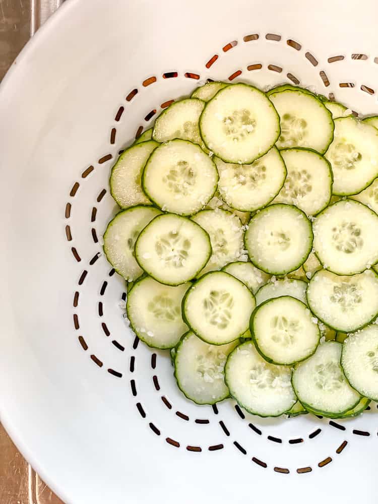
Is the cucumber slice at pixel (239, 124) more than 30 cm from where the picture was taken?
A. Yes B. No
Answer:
A. Yes
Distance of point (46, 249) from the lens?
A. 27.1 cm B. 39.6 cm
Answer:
B. 39.6 cm
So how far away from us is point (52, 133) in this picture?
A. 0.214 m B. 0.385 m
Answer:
B. 0.385 m
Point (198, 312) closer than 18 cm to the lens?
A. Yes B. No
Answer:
B. No
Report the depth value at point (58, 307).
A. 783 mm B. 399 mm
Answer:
B. 399 mm
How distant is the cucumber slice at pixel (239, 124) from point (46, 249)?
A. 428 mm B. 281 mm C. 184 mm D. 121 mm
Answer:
D. 121 mm
